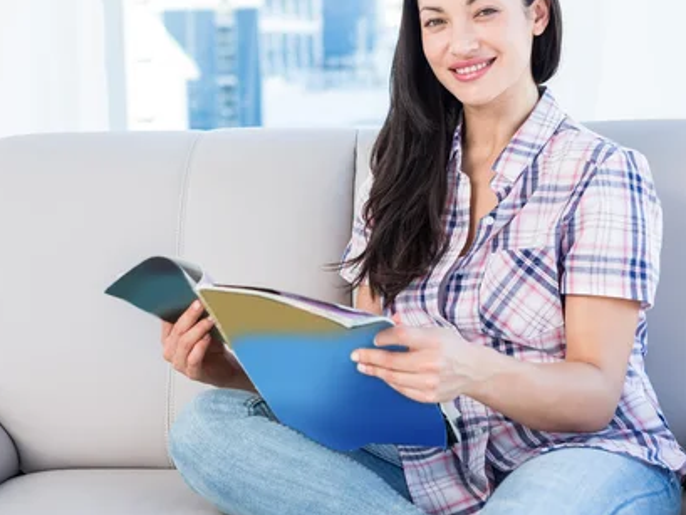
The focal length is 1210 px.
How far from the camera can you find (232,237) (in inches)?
77.0

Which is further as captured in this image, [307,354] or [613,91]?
[613,91]

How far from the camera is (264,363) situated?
1392mm

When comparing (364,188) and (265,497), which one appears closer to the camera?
(265,497)

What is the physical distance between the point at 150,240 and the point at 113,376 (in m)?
0.23

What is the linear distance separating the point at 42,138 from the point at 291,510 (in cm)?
89

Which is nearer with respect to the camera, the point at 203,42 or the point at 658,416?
the point at 658,416

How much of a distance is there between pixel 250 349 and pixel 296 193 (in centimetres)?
62

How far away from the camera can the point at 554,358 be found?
160cm

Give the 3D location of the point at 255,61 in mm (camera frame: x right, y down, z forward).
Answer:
(-254, -571, 3516)

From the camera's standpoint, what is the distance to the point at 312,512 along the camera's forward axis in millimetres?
1567

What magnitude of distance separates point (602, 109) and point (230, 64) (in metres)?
1.25

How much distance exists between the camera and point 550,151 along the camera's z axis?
166cm

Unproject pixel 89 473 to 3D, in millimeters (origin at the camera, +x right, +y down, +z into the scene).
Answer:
(-395, 338, 1896)

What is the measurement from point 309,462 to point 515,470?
0.90 feet

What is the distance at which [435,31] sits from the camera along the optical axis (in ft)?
5.60

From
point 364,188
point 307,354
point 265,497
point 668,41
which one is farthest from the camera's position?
point 668,41

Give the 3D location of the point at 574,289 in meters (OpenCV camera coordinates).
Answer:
(0.29, 0.04, 1.53)

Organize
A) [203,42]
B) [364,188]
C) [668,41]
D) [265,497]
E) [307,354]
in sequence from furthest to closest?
1. [203,42]
2. [668,41]
3. [364,188]
4. [265,497]
5. [307,354]

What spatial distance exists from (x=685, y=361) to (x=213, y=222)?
30.1 inches

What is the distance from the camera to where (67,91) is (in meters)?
3.03

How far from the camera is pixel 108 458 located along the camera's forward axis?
192 cm

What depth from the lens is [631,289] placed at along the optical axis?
1505 millimetres
